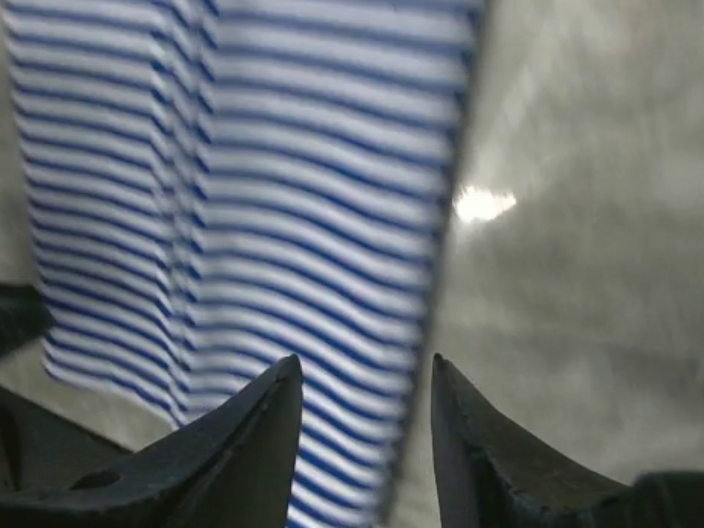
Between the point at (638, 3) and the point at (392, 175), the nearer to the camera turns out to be the point at (638, 3).
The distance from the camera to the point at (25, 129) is 27.3 cm.
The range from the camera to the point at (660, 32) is 13.3 cm.
